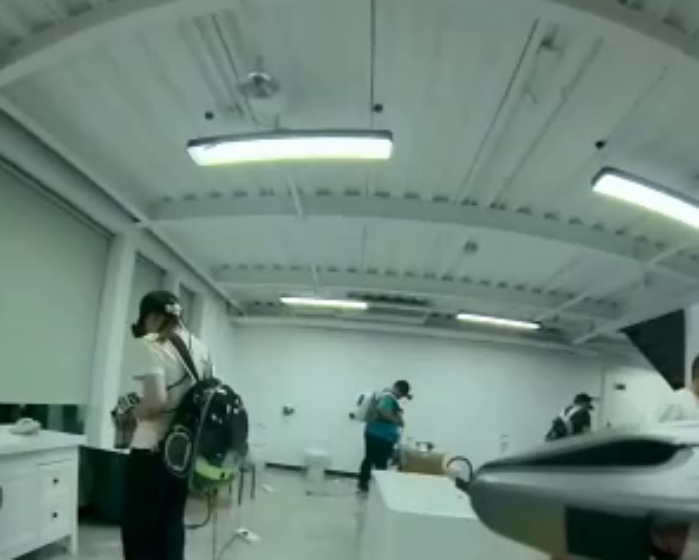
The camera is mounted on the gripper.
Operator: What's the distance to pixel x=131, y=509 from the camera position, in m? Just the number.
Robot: 0.97
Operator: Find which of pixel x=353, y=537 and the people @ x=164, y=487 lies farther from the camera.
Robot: pixel x=353, y=537
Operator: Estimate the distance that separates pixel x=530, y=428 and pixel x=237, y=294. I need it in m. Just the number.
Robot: 4.53
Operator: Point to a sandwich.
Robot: no sandwich in this image
